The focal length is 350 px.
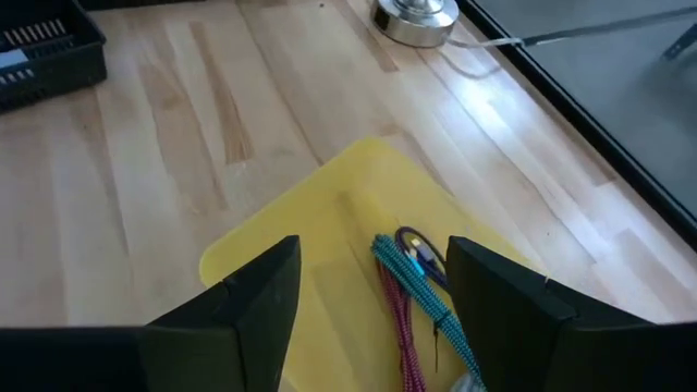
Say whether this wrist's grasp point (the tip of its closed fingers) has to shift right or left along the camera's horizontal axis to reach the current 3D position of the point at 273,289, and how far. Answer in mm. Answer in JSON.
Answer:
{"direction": "left", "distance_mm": 26}

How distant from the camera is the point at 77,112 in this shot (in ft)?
1.155

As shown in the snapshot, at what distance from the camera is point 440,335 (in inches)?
11.51

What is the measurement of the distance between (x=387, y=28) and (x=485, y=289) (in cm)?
49.3

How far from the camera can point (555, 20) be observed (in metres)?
2.426

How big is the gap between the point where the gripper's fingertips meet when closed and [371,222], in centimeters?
23.5

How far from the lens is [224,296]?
6.9 centimetres

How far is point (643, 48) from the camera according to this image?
7.951ft

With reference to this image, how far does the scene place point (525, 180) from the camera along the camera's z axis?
16.00 inches

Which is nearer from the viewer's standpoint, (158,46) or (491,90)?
(158,46)

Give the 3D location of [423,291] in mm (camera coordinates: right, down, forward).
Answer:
(60, 77, 278)

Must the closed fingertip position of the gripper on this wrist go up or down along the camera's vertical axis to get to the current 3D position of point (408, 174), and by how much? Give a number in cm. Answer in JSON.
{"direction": "up", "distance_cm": 3.9}

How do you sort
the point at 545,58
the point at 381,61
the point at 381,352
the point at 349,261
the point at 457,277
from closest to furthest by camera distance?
the point at 457,277 < the point at 381,352 < the point at 349,261 < the point at 381,61 < the point at 545,58

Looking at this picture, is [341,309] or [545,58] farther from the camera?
[545,58]

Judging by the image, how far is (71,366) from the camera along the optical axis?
0.035 m

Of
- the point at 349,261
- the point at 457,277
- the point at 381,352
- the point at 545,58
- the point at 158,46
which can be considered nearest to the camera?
the point at 457,277

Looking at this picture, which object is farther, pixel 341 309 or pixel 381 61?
pixel 381 61

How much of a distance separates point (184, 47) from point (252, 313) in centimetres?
45.0

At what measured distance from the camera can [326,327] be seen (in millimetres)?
284

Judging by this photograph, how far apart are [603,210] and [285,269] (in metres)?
0.441

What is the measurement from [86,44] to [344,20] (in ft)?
1.051

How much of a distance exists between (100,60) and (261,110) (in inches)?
6.50

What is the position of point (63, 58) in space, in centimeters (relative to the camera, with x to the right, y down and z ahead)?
(-26.6, -12.7, 33.0)

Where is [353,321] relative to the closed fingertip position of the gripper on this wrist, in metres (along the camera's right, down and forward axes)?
(-0.005, 0.086, 0.181)

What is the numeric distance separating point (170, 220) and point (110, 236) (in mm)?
47

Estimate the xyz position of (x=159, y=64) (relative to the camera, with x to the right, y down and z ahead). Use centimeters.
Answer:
(-21.5, -14.8, 40.6)

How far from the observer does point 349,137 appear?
39.6cm
